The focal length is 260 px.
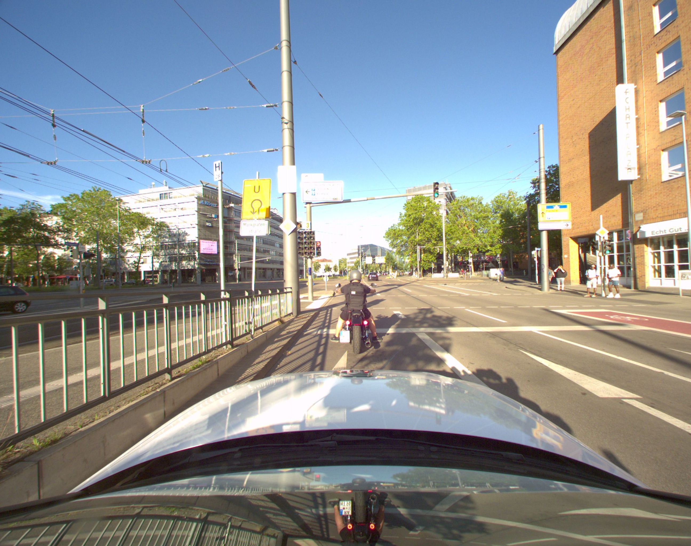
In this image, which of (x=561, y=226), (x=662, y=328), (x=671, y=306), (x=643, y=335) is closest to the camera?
(x=643, y=335)

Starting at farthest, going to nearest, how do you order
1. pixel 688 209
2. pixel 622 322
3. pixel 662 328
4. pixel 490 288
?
1. pixel 490 288
2. pixel 688 209
3. pixel 622 322
4. pixel 662 328

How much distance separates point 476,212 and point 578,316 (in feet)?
186

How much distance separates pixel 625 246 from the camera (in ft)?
55.1

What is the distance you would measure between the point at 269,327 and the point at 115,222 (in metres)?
62.5

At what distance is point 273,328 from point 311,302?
287 inches

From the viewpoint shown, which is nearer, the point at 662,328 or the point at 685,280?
the point at 662,328

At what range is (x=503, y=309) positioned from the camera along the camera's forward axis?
1022 centimetres

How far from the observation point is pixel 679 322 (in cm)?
732

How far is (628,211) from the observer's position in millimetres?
16435

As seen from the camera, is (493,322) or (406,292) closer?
(493,322)

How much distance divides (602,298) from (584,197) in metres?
10.2

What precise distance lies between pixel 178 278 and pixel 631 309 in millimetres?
72358

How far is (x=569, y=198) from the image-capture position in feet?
68.3

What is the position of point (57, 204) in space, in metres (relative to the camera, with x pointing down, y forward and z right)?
(-12.80, 50.01, -56.57)

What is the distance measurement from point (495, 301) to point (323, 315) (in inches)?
363

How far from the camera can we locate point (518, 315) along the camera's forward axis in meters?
8.73

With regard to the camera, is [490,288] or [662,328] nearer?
[662,328]

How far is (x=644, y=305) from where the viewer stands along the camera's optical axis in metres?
10.9

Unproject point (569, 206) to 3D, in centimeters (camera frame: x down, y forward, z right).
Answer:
(-441, 1785, 1509)

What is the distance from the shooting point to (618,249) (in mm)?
20374

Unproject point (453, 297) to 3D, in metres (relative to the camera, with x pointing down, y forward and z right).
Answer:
(1.52, 15.52, 6.19)

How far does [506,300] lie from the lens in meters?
13.3
